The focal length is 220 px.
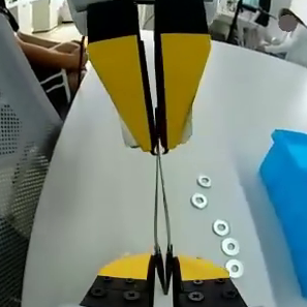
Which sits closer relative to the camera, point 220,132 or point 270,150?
point 270,150

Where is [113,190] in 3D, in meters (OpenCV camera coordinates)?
(-0.036, 0.032, 0.188)

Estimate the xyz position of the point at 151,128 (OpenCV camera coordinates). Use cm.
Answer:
(-0.1, -0.9, 8.0)

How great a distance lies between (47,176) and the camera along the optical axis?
0.188 metres

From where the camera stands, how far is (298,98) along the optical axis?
41.6cm

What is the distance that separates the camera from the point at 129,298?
64 mm

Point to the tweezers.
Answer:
(160,209)

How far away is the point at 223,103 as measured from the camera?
327 mm

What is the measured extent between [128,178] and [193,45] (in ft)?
0.476

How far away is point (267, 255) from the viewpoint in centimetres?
15.4

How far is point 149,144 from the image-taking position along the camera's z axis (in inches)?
3.14

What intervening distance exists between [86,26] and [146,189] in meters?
0.144

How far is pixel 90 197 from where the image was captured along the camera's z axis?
0.591ft

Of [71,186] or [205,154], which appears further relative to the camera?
[205,154]

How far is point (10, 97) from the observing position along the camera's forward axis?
0.601 ft

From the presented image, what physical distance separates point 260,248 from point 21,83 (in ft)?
0.918

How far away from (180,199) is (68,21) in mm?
4627

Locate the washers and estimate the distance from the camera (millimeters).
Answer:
[220,227], 172 millimeters

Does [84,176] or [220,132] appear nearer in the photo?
[84,176]
